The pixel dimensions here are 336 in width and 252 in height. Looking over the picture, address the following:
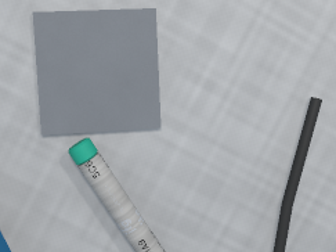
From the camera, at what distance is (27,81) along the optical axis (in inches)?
8.89

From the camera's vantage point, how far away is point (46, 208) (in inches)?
9.24

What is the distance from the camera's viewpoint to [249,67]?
0.786ft

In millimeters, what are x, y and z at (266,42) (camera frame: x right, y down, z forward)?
(48, -41, 239)

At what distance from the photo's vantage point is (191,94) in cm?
23.7

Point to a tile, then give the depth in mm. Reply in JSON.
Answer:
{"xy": [97, 71], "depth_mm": 227}

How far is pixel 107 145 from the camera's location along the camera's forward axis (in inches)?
9.25

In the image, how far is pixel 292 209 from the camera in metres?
0.252

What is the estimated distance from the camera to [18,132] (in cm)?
22.8

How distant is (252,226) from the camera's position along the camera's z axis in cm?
25.0

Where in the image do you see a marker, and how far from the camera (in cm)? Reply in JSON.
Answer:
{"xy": [123, 211], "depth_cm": 22.8}
